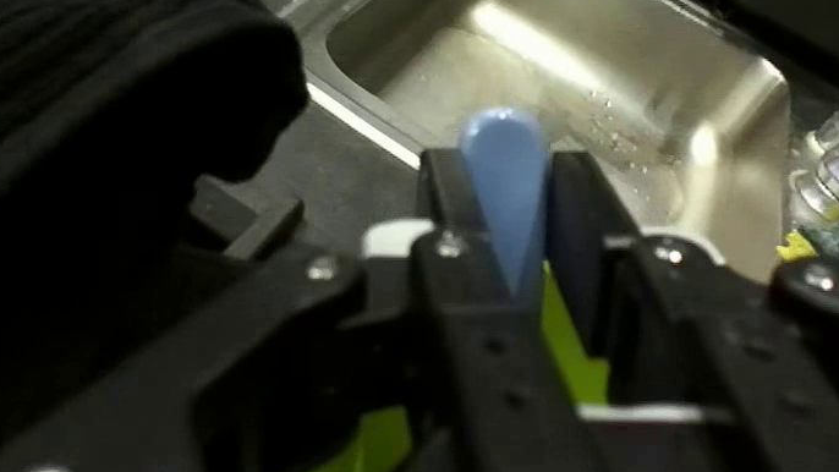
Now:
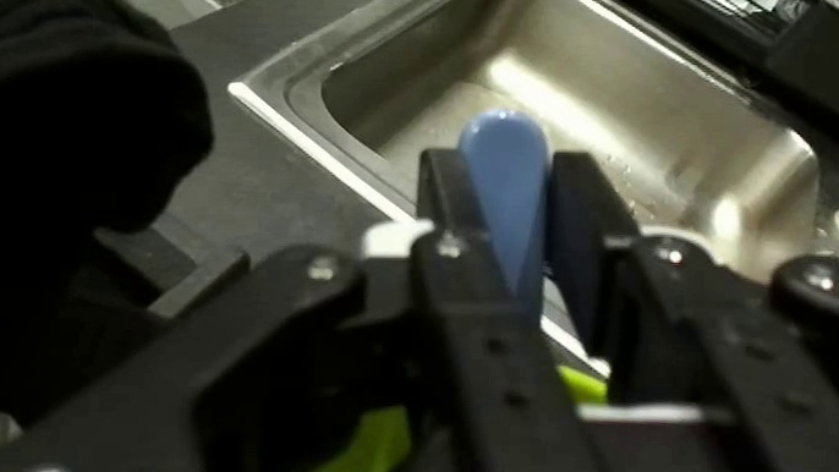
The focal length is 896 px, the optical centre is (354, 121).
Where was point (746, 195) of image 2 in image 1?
[722, 121]
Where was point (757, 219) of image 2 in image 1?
[733, 144]
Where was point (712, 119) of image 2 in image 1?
[687, 51]
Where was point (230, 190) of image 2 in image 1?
hidden
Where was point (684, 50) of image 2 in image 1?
out of view
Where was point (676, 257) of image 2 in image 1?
on the gripper
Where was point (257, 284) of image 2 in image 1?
on the gripper
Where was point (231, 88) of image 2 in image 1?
hidden
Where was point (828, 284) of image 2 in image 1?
on the gripper
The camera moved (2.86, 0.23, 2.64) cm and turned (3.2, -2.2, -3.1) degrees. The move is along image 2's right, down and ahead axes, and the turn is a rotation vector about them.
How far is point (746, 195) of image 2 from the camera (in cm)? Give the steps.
Same point in image 1: (722, 121)
Lens distortion: small
With the camera's turn undone = (722, 121) rotated by (-3.2, 2.2, 3.1) degrees = (762, 193)
Shift in x = 762 - 746 = 16 px
Pixels from centre = 762 - 354 = 408 px
Depth = (focal length * move right - pixels from centre * move ahead) / shift = (896 * 2.86 - 408 * 2.64) / 16 = (2562.56 - 1077.12) / 16 = 1485.44 / 16 = 92.8 cm
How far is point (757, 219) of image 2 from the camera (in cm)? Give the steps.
Same point in image 1: (733, 144)
Lens distortion: small
With the camera's turn undone = (733, 144) rotated by (-3.2, 2.2, 3.1) degrees = (773, 217)
Shift in x = 773 - 757 = 16 px
Pixels from centre = 773 - 354 = 419 px
Depth = (focal length * move right - pixels from centre * move ahead) / shift = (896 * 2.86 - 419 * 2.64) / 16 = (2562.56 - 1106.16) / 16 = 1456.4 / 16 = 91.0 cm
